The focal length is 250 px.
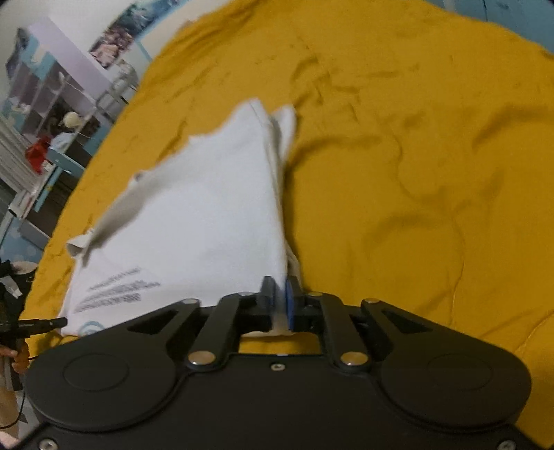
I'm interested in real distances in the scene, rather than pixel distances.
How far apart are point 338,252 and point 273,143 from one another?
13.3 cm

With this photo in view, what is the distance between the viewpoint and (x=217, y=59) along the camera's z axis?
2.753ft

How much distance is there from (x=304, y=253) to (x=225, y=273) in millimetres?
57

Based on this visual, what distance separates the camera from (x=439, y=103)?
186 millimetres

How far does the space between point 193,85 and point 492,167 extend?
0.87 meters

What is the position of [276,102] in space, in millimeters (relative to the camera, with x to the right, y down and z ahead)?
(-3, -178, 345)

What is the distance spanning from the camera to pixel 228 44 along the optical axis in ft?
3.09

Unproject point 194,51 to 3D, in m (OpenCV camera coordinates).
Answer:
(-0.456, -0.934, 1.102)

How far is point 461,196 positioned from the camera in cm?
13.2

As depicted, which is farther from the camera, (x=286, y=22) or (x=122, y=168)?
(x=286, y=22)

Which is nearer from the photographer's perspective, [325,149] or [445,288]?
[445,288]

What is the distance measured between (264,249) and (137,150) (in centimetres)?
64.7

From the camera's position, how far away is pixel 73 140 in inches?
59.71

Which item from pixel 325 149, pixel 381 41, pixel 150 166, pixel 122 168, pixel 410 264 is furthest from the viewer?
pixel 122 168

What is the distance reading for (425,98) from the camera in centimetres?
20.1

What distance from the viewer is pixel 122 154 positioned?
71.2 cm

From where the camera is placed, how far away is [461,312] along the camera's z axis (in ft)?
0.33
